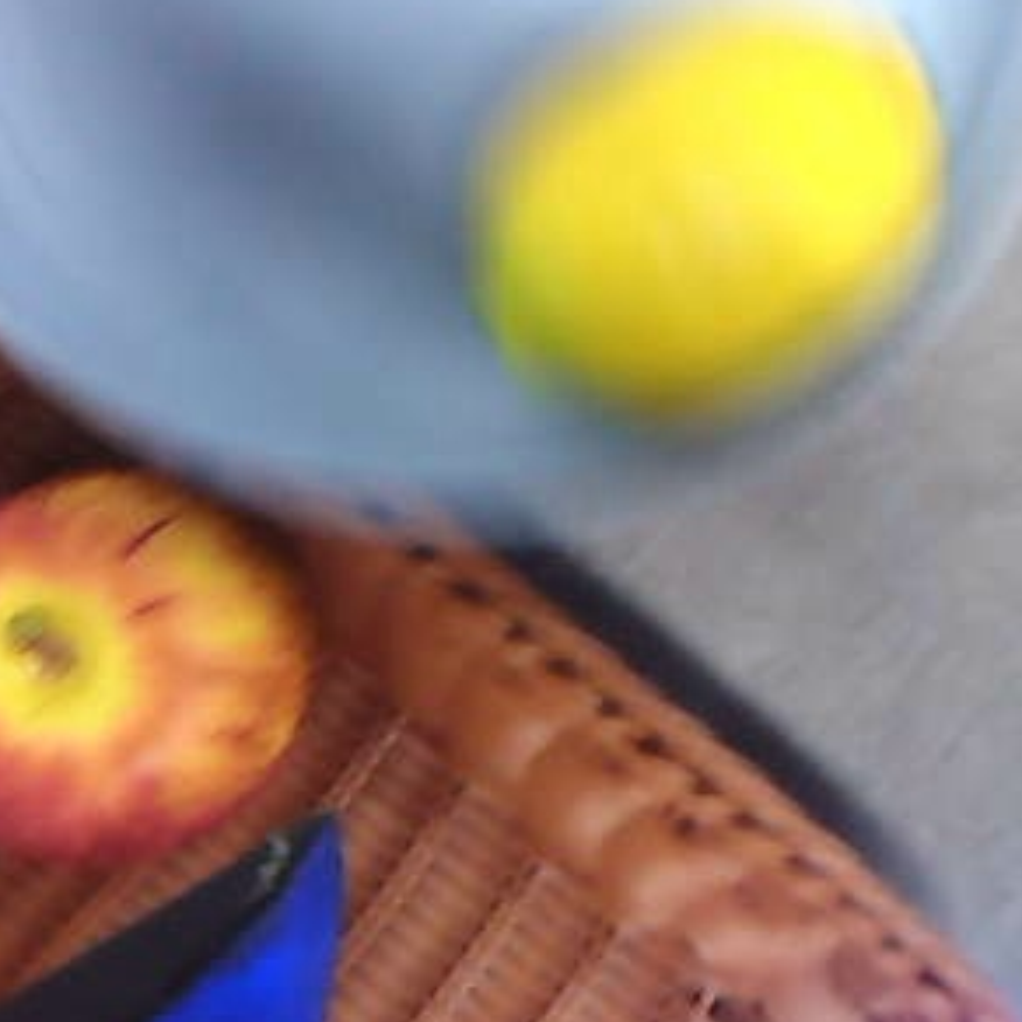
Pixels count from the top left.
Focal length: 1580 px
the lemon near (708, 190) grip opening (centimeters): 7
the lemon near (708, 190) camera depth (centimeters): 23
